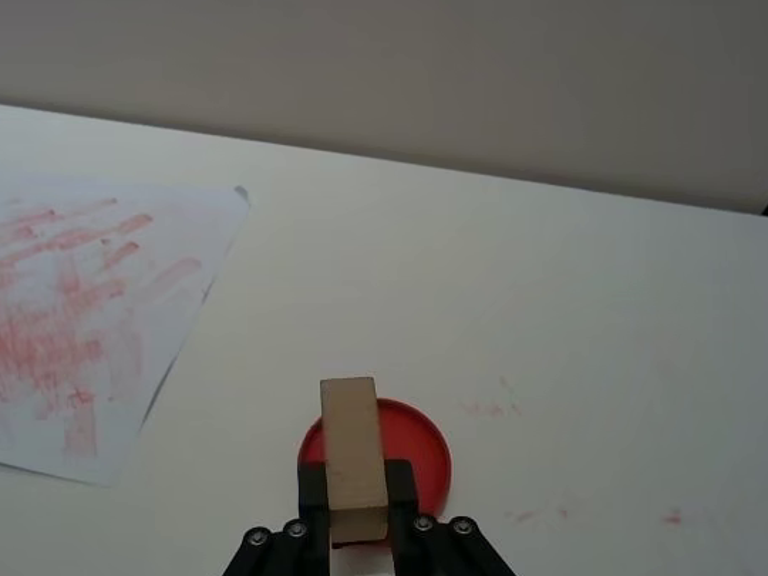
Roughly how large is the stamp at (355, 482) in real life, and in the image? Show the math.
True span ≈ 5.0 cm
Edge pixels: (347, 378), (360, 540)
Span in pixels = sqrt((360 - 347)^2 + (540 - 378)^2) = 163 px
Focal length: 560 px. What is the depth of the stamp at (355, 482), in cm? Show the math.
Distance from the camera = focal length * true span / span in pixels = 560 * 5.0 / 163 = 17.2 cm
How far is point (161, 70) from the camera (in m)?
0.391
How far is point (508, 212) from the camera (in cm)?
33.5
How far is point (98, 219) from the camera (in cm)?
34.7
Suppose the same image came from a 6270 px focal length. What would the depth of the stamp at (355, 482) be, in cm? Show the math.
Distance from the camera = focal length * true span / span in pixels = 6270 * 5.0 / 163 = 192.3 cm
